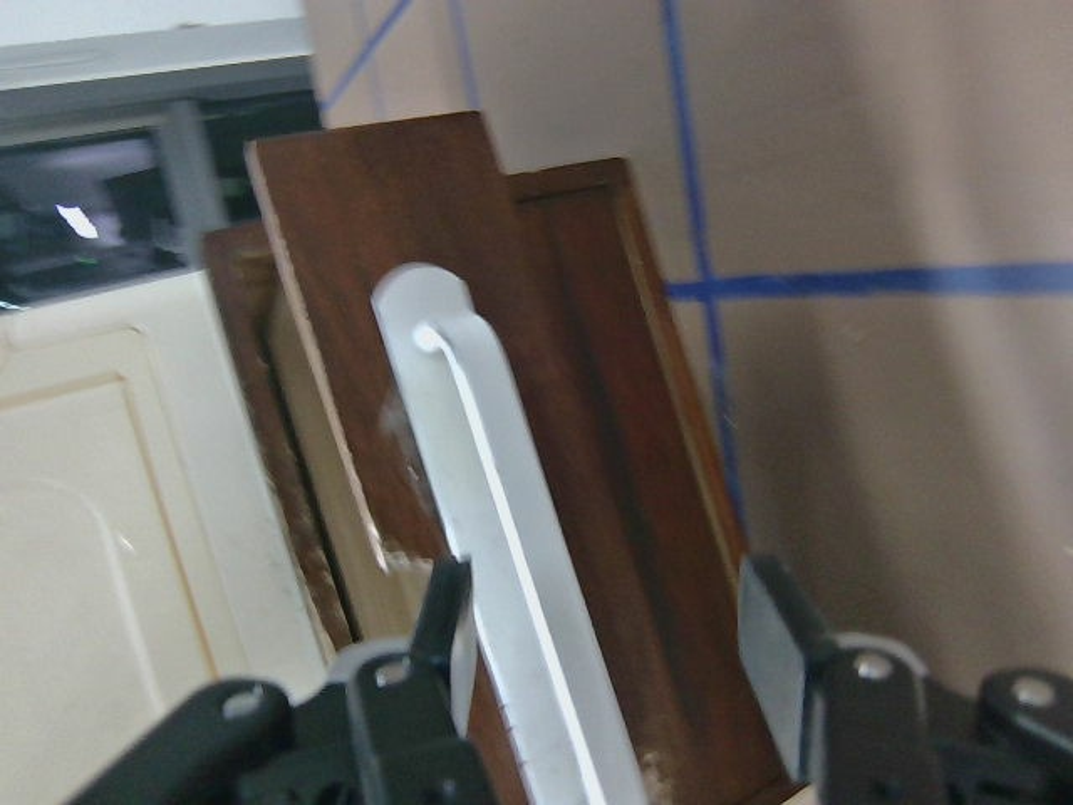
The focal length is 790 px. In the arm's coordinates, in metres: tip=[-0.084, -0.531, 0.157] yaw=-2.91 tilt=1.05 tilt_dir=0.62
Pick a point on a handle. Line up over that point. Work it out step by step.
Handle: pixel (502, 552)
Spot straight below the gripper: (1060, 378)
Offset right in the image: about -0.063 m
Offset up in the image: about -0.042 m
Image right, in the arm's axes = (cos(yaw), sin(yaw)) = (cos(-2.91), sin(-2.91)) = (-0.973, -0.230)
Image up, in the arm's axes = (-sin(yaw), cos(yaw)) = (0.230, -0.973)
Move = offset right * image right + offset up * image up = -0.063 * (-0.973, -0.230) + (-0.042) * (0.230, -0.973) = (0.052, 0.055) m
New position = tip + move = (-0.084, -0.531) + (0.052, 0.055) = (-0.032, -0.476) m
Length of the move = sqrt(0.052^2 + 0.055^2) = 0.076 m
Lined up to begin with (within 0.02 m)? 0.076 >= 0.02, so no
